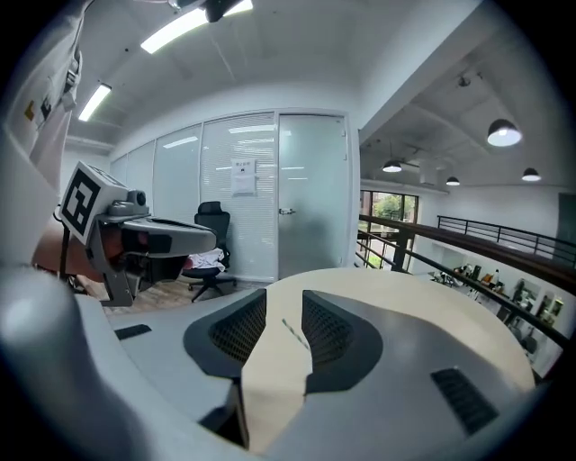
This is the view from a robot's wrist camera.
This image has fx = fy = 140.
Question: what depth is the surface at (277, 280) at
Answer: 1.90 metres

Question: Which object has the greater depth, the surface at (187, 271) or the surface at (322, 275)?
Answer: the surface at (187, 271)

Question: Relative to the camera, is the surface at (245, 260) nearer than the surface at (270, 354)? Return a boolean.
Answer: false

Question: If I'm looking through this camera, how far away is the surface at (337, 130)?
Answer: 1.50 metres

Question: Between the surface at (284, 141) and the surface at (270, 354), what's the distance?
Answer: 1.95 metres

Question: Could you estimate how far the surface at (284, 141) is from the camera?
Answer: 1.59 metres

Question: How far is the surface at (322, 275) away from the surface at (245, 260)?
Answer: 1.49 metres

